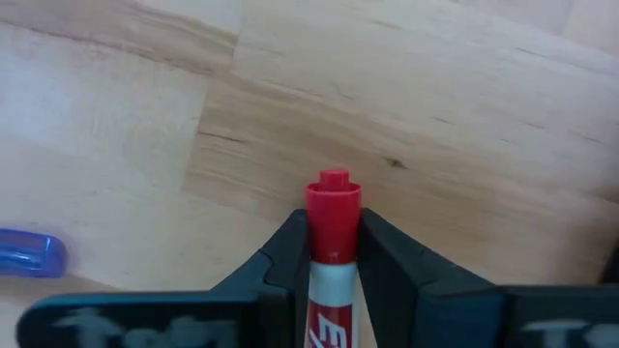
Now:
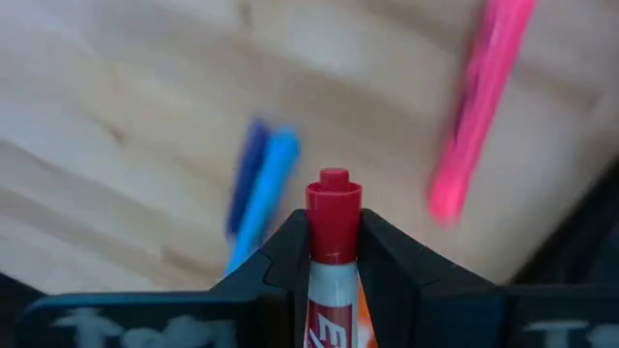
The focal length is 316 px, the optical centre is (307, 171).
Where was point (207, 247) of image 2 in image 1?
out of view
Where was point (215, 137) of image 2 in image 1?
out of view
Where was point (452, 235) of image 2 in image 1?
out of view
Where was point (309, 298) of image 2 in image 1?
moved
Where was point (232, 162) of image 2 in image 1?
out of view
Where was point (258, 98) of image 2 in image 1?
out of view
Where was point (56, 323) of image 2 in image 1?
on the gripper
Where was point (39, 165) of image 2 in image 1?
out of view
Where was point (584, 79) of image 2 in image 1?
out of view
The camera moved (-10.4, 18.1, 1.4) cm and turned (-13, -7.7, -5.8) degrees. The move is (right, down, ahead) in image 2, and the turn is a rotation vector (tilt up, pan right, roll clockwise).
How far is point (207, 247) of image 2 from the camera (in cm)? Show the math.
Match in image 1: out of view, so can't triangulate
Depth by eye ≈ 23.7 cm
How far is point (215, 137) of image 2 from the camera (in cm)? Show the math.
Match in image 1: out of view, so can't triangulate
Depth by eye ≈ 20.2 cm
